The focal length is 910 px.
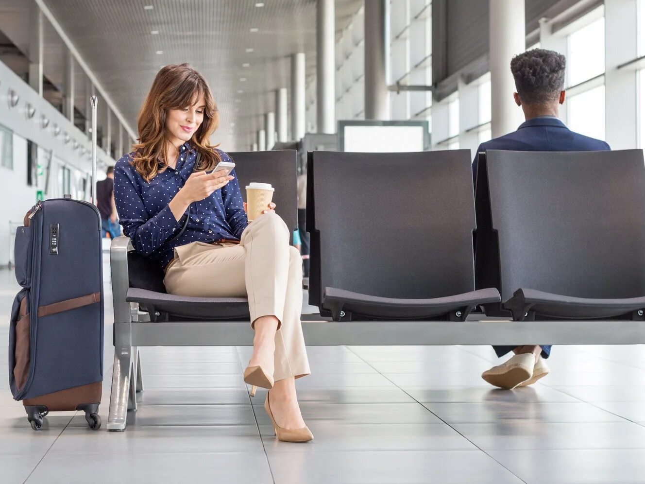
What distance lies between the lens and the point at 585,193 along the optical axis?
297 centimetres

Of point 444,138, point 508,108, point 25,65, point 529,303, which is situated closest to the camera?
point 529,303

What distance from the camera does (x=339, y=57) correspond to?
24.0 m

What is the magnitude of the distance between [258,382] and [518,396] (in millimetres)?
1215

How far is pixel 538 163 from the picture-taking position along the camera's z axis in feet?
9.77

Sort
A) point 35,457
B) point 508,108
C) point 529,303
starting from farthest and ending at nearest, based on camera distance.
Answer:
point 508,108
point 529,303
point 35,457

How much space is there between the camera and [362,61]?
845 inches

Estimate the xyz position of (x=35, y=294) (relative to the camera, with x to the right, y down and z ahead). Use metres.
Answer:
(-0.79, 0.14, 2.47)

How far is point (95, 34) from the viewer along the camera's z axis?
68.8 feet

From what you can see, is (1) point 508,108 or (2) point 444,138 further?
(2) point 444,138

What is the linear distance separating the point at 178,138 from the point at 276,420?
37.8 inches

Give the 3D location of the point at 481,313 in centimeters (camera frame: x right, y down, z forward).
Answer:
(52, 24, 301)

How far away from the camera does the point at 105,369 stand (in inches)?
152

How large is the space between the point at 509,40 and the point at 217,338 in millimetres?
8527

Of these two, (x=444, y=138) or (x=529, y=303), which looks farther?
(x=444, y=138)

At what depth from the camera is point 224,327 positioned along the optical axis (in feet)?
8.21

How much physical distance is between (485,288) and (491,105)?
8.16m

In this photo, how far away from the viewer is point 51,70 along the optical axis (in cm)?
2362

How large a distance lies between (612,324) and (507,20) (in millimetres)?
8218

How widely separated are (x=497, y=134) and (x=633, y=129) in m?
1.44

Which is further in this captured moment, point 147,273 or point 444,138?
point 444,138

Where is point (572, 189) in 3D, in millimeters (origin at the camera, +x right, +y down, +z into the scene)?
(817, -172, 2976)

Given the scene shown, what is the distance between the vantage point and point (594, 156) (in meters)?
2.98
